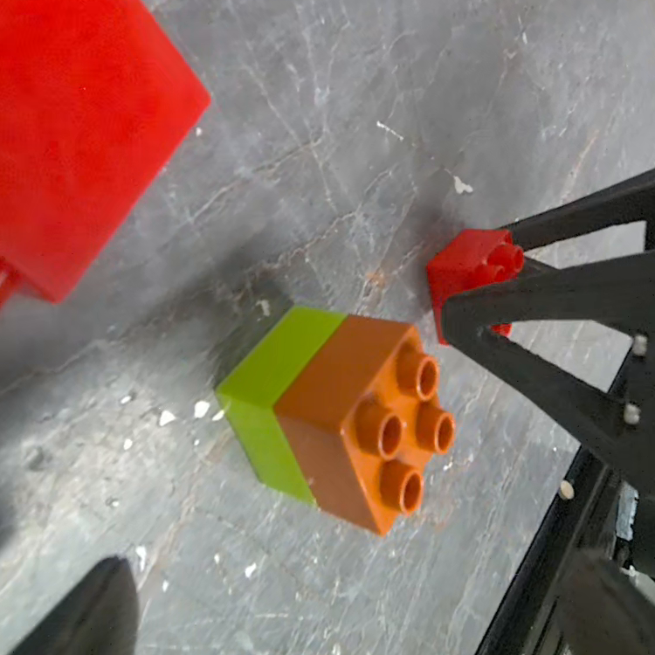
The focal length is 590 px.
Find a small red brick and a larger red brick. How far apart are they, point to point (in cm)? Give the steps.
Small red brick: at (467, 266), depth ≈ 20.4 cm
Larger red brick: at (2, 103), depth ≈ 7.0 cm
Offset in the image plane ≈ 8.6 cm
Depth offset = 20.4 - 7.0 = 13.4 cm
Distance = √(offset in the image plane² + depth offset²) = √(8.6² + 13.4²) = 15.9 cm
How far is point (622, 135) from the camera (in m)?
0.398
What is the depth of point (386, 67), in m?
0.185
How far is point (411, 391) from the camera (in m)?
0.130
